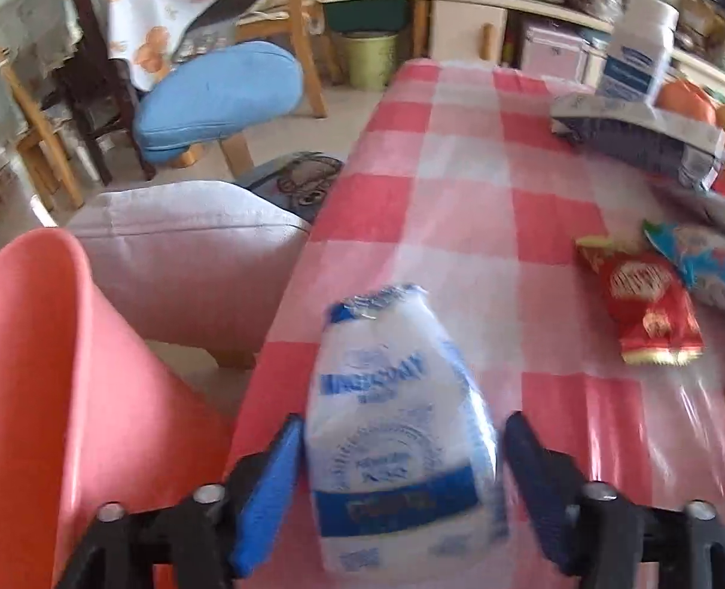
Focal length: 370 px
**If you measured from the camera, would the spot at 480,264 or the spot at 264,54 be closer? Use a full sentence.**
Comparing how far the spot at 480,264 and the spot at 264,54 are from the camera, the nearer is the spot at 480,264.

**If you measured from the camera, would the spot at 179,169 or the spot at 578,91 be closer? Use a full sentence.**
Comparing how far the spot at 179,169 and the spot at 578,91 are from the camera, the nearer is the spot at 578,91.

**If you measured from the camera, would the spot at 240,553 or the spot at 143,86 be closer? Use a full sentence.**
Comparing how far the spot at 240,553 and the spot at 143,86 are from the camera, the nearer is the spot at 240,553.

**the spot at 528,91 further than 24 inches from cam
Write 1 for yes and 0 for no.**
0

